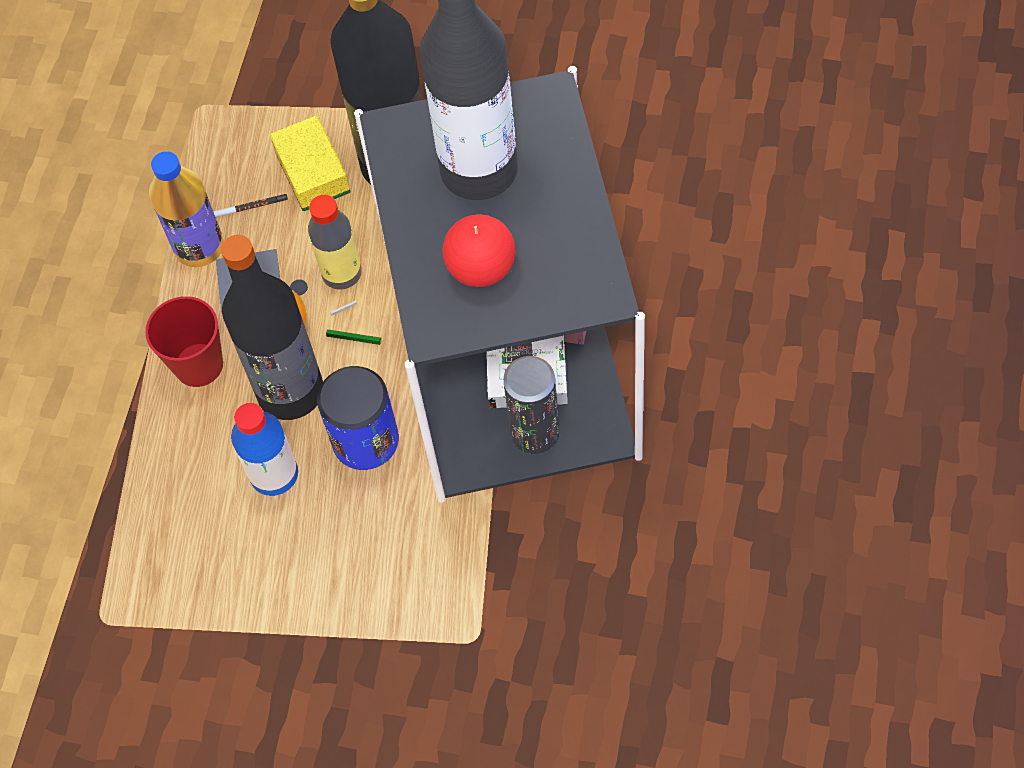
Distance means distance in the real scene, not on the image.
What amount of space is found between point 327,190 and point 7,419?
0.986 meters

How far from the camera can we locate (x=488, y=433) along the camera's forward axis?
1.914 metres

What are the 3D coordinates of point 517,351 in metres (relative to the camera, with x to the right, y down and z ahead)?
(0.006, -0.036, 1.926)

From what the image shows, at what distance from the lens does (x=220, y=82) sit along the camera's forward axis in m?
3.073

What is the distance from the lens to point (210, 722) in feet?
5.880

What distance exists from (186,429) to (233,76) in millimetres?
1281

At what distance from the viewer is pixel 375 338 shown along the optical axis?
197.5 centimetres

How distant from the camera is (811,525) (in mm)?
1851

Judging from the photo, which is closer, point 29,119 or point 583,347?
point 583,347

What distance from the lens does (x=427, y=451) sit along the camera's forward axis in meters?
1.774

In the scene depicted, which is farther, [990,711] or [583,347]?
[583,347]

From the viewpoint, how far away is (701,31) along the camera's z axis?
215.5cm

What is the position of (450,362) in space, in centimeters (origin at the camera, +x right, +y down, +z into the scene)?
(-6.8, -2.4, 195.7)

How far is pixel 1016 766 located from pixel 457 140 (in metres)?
0.816

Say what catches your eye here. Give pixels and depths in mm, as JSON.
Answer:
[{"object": "can", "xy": [358, 417], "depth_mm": 1817}, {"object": "pen", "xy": [250, 205], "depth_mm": 2069}]

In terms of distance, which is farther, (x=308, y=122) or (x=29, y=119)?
(x=29, y=119)

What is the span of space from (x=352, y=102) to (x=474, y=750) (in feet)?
2.333

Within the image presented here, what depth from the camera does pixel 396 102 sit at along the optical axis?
192.5 centimetres
